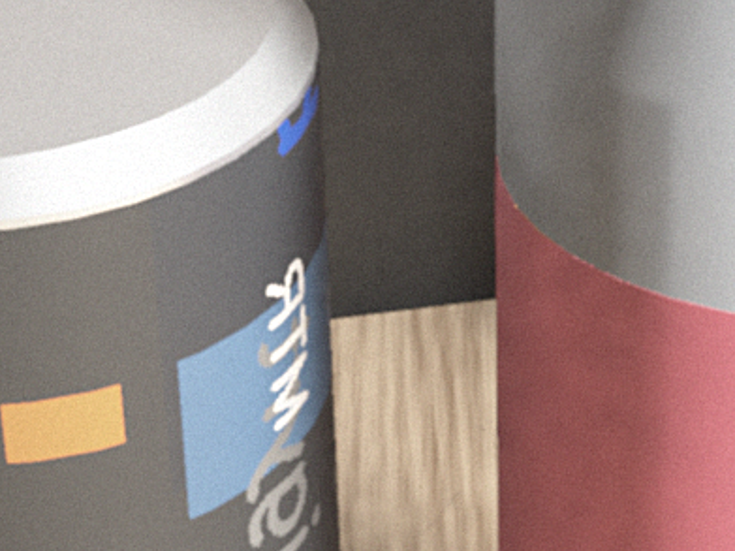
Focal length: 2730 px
Question: Looking at this photo, is the surface at (536, 68) farther from the camera than the surface at (331, 170)? Reply YES or NO.
Answer: NO

Question: distance camera the surface at (4, 420)
A rough figure will do.
Answer: 0.25 m

Question: Quick one: depth of the surface at (64, 134)? A rough figure will do.
Answer: 0.25 m

Question: How far off is the surface at (331, 170) from the surface at (536, 68)? A rough figure will do.
Answer: 0.19 m

Question: How far is the surface at (715, 516) from where the picture was taken? A rough figure will do.
Answer: 0.25 m

